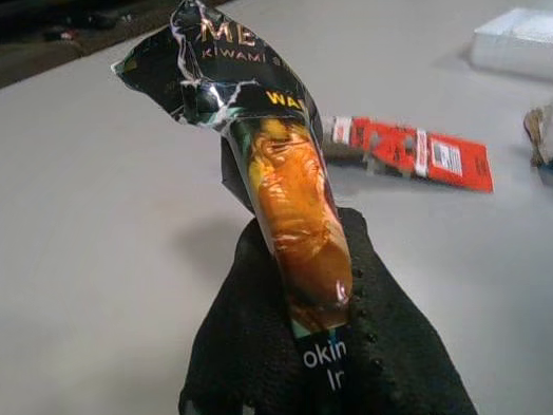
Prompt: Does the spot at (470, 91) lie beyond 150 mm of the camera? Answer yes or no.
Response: yes

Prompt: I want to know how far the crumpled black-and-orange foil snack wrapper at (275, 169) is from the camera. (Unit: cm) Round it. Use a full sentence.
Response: Seen from the camera, the crumpled black-and-orange foil snack wrapper at (275, 169) lies at a depth of 7 cm.

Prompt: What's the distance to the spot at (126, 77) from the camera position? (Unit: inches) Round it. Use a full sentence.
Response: The spot at (126, 77) has a depth from the camera of 3 in.

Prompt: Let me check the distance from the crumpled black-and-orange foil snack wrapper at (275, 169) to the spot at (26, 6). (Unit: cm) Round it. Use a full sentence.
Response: The vector from the crumpled black-and-orange foil snack wrapper at (275, 169) to the spot at (26, 6) has a length of 109 cm.

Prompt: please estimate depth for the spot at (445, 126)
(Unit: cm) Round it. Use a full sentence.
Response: From the viewpoint of this photo, the spot at (445, 126) is 31 cm away.

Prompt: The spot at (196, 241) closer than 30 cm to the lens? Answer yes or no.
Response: yes

